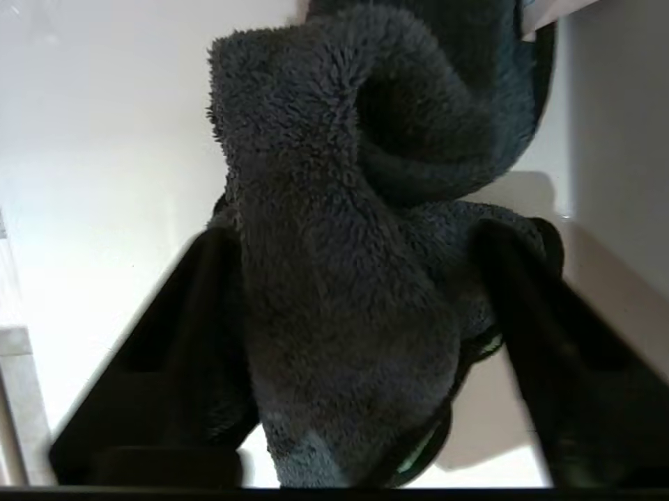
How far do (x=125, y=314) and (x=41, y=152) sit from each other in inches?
3.15

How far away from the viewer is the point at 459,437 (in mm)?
200

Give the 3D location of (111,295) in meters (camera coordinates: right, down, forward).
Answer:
(-0.101, 0.020, 0.199)

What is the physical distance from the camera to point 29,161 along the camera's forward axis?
193 millimetres

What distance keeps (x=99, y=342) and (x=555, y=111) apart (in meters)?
0.206

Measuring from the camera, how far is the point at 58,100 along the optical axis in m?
0.190

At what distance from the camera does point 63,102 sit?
190 millimetres

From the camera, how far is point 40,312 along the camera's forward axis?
7.84 inches

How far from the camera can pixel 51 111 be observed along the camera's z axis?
0.626 ft

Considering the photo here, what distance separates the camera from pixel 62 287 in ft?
0.651

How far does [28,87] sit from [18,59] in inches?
0.49

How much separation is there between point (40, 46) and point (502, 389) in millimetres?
247

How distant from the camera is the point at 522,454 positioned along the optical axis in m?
0.199

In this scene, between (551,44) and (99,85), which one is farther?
(99,85)

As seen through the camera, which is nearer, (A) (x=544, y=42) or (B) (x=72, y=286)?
(A) (x=544, y=42)

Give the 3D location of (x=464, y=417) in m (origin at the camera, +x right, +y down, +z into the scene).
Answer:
(0.057, 0.073, 0.200)

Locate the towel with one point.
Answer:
[341,229]
